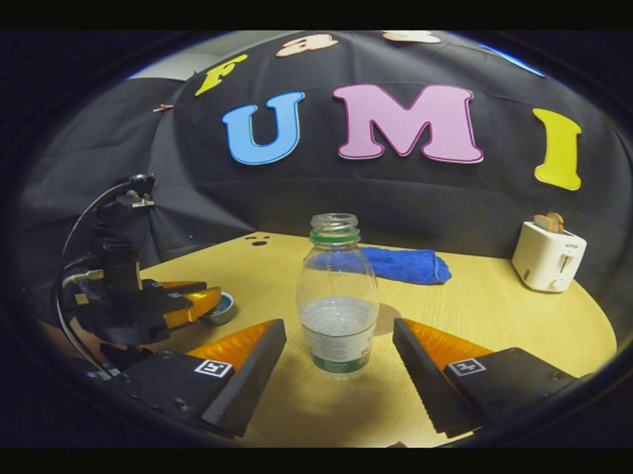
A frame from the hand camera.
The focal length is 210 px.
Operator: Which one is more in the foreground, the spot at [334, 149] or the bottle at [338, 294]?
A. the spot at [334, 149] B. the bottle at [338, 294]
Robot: B
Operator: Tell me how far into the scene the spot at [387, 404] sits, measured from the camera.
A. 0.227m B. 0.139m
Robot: B
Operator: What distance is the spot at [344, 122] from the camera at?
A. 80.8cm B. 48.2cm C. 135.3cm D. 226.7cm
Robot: B
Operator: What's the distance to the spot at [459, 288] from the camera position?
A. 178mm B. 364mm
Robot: B
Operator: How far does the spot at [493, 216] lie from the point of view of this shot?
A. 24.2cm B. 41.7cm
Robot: B
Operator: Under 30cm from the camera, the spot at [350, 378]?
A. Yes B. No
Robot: A
